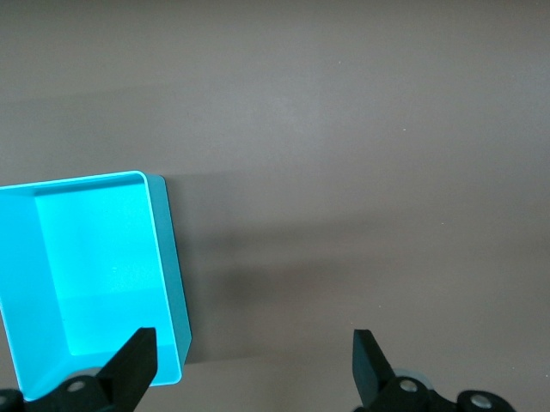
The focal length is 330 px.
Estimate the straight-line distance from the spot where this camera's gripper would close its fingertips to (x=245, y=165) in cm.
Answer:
41.4

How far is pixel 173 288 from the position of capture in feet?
1.703

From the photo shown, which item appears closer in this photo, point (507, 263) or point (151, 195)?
point (151, 195)

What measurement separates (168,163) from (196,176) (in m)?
0.051

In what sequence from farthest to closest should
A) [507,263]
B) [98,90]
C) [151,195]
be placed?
[507,263], [98,90], [151,195]

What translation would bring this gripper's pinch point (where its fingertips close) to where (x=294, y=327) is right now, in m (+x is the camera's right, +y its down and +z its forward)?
(0.040, 0.149, 0.431)

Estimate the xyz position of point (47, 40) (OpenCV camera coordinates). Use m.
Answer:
(-0.363, -0.267, 0.521)

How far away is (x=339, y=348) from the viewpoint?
0.602 meters

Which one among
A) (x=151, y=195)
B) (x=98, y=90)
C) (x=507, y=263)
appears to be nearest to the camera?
(x=151, y=195)

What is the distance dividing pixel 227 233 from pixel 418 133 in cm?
35.9

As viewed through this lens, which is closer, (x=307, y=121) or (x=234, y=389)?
(x=307, y=121)

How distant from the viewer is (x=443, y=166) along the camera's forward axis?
55.6cm

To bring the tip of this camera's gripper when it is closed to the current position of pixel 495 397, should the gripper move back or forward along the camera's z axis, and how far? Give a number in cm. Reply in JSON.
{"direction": "back", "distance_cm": 6.9}

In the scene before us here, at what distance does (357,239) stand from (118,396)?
0.497 m

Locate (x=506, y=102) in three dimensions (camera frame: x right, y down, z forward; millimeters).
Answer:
(376, -176, 542)

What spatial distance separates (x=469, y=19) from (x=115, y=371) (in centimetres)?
65.2

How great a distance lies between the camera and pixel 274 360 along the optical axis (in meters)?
0.604

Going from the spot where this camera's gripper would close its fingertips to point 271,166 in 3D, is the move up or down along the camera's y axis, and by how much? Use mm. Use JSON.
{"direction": "up", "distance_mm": 135}

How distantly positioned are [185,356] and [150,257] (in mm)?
173

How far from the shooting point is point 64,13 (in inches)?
20.30

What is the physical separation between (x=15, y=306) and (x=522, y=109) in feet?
2.819

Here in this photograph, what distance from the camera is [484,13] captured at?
1.713 ft

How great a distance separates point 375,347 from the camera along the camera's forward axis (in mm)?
132

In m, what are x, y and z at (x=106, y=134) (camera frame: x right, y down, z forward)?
(-0.281, -0.124, 0.543)

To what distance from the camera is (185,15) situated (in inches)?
20.39

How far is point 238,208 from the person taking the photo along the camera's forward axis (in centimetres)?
56.3

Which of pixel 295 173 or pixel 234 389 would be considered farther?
pixel 234 389
